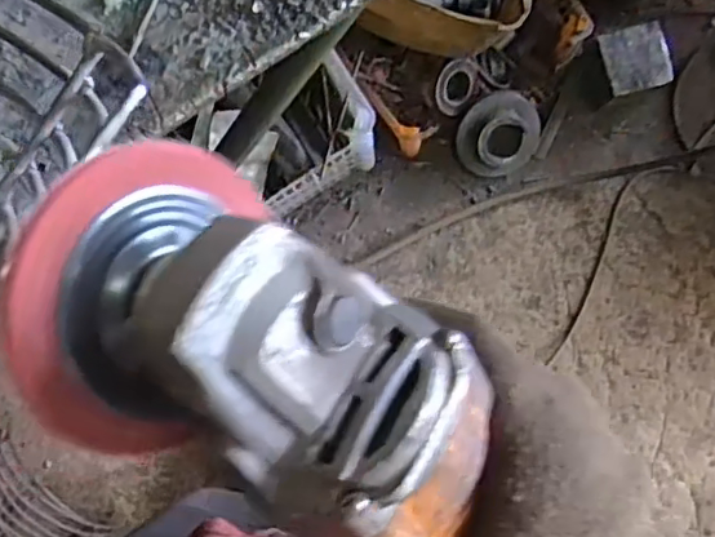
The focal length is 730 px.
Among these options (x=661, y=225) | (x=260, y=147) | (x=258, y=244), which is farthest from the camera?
(x=661, y=225)

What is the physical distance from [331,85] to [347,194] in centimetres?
21.2

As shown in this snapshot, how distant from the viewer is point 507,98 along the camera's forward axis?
1.133m

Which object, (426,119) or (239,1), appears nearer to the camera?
(239,1)

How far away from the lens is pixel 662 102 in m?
1.191

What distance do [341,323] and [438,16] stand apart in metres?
0.894

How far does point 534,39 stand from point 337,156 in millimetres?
392

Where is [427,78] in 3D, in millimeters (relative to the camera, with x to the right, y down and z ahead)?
(108, -293, 1118)

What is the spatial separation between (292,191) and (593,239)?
50.5 centimetres

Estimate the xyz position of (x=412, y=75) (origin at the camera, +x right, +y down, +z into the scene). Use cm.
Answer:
(8.4, -29.7, 111.9)

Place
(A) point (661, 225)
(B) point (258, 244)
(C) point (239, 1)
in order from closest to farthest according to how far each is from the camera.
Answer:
(B) point (258, 244), (C) point (239, 1), (A) point (661, 225)

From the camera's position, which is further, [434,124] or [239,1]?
[434,124]

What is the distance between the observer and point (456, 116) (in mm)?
1173

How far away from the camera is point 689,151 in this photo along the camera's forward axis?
1176 millimetres

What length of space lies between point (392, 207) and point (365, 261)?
0.102m

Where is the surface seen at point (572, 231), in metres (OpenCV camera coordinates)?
(0.353, -0.061, 1.196)

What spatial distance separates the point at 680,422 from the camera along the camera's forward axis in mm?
1179

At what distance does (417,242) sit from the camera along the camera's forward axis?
120.0 cm

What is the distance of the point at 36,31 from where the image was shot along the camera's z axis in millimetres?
328

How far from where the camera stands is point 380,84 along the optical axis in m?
1.110

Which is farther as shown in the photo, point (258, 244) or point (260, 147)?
point (260, 147)

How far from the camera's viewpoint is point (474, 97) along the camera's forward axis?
1.150m

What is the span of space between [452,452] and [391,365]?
30 mm
